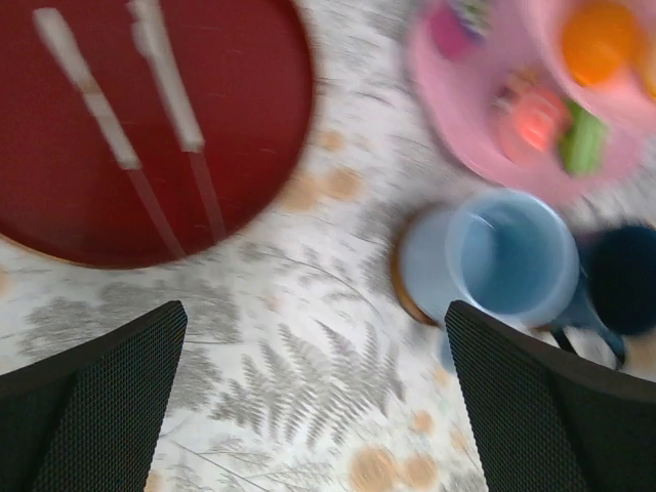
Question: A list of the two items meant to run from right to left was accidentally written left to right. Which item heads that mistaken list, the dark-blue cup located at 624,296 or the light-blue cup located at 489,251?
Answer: the light-blue cup

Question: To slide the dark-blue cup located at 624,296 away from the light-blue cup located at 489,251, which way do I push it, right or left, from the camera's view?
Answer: right

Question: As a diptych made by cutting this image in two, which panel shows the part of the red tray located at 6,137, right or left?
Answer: left

